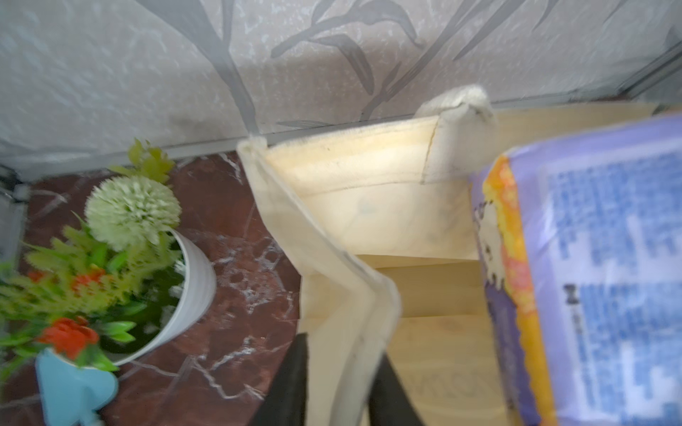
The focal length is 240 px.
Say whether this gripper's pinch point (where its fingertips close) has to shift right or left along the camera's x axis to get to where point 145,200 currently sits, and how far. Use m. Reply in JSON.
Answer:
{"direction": "left", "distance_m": 0.166}

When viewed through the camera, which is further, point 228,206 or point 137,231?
point 228,206

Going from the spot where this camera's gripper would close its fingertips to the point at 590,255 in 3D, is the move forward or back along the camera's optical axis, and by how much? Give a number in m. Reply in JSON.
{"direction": "back", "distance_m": 0.032}

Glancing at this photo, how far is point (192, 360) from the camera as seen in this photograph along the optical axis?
30.9cm

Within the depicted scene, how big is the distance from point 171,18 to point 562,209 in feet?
1.146

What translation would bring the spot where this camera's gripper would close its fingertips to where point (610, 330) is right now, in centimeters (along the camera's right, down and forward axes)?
(7.5, -2.0, -3.0)

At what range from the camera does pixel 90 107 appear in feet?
1.029

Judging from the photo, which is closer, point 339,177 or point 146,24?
point 339,177

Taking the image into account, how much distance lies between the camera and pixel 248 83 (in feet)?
1.098

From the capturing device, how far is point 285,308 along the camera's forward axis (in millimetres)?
335

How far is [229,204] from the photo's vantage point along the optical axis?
1.219 ft

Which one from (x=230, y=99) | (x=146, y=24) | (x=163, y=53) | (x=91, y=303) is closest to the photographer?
(x=91, y=303)

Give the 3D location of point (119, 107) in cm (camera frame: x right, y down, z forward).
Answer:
(-29.9, -13.2, 32.3)

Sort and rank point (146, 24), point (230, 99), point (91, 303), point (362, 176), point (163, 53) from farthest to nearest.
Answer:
point (230, 99) > point (163, 53) > point (146, 24) > point (91, 303) > point (362, 176)

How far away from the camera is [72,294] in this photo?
0.176 meters

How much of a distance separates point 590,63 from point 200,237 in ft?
2.455

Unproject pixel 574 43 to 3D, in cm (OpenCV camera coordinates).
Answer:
(39.3, -26.4, 39.9)

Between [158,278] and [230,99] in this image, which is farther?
[230,99]

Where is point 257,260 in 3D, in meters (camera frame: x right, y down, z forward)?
(-0.120, 0.067, 0.351)

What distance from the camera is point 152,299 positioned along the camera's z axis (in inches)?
9.61

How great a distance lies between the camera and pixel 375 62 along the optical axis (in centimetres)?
35.0

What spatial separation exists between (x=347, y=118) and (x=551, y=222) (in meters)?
0.417

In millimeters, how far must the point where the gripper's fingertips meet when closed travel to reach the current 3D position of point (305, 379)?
18

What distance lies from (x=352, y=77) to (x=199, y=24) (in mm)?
202

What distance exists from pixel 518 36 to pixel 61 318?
60.4 centimetres

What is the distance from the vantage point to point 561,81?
481 millimetres

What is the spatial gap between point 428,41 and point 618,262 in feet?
1.209
